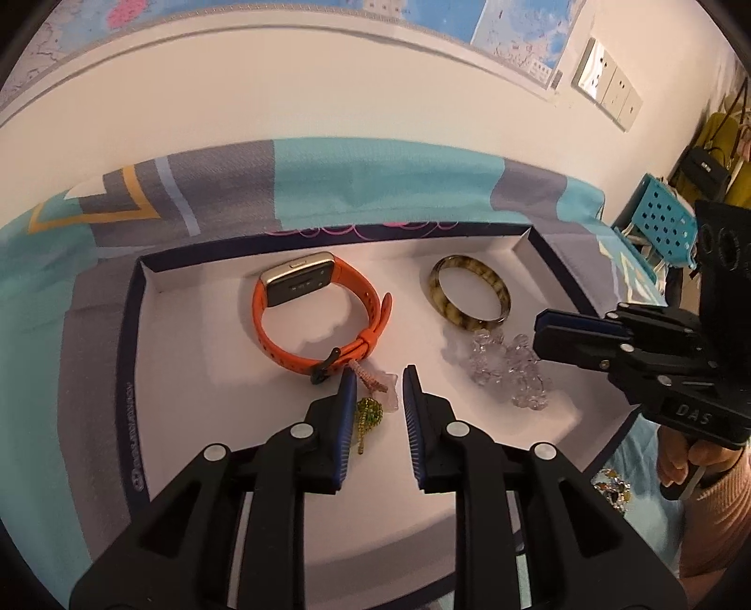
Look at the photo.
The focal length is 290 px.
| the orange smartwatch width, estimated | 66 mm |
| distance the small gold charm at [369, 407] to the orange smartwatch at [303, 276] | 73 mm |
